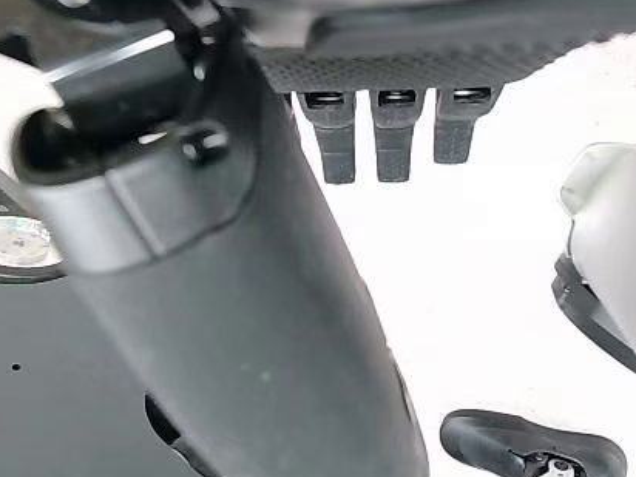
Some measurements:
1. Give the depth of the surface at 84,240 relative to the camera. Use mm.
The camera is 47 mm from the surface at 84,240.
2. I want to know how far the surface at 405,135 is from the surface at 31,385. Use mm.
Approximately 534 mm.
3. Along the viewing direction, how far away is the surface at 422,375, in mm?
About 542 mm from the camera.
4. Find which of the surface at 568,446 and the surface at 550,60 lies farther from the camera.
I'd go with the surface at 568,446.
5. Need to know the nearer one: the surface at 405,135 or the surface at 31,385.
The surface at 405,135, by the look of it.
6. how far the surface at 428,244 from the surface at 550,60
Use mm.
That's roughly 443 mm.
7. The surface at 422,375 from the surface at 568,446, distance, in mm?
Roughly 161 mm.
